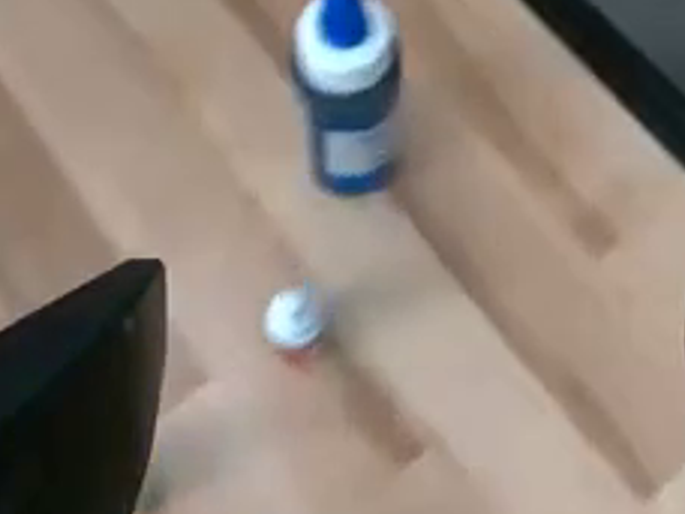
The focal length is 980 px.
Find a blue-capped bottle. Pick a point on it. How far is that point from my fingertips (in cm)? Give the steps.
Where the fingertips would meet: pixel (449, 317), depth ≈ 11.0 cm
Blue-capped bottle: pixel (347, 31), depth ≈ 27.3 cm
Forward = object depth - fingertip depth = 27.3 - 11.0 = 16.3 cm
Right of the fingertips ≈ -1.3 cm
Down from the fingertips ≈ -5.1 cm
Straight-line distance = √(forward² + right² + down²) = √(16.3² + (-1.3)² + (-5.1)²) = 17.1 cm
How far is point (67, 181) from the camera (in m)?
0.369
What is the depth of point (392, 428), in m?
0.329
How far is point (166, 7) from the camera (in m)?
0.398
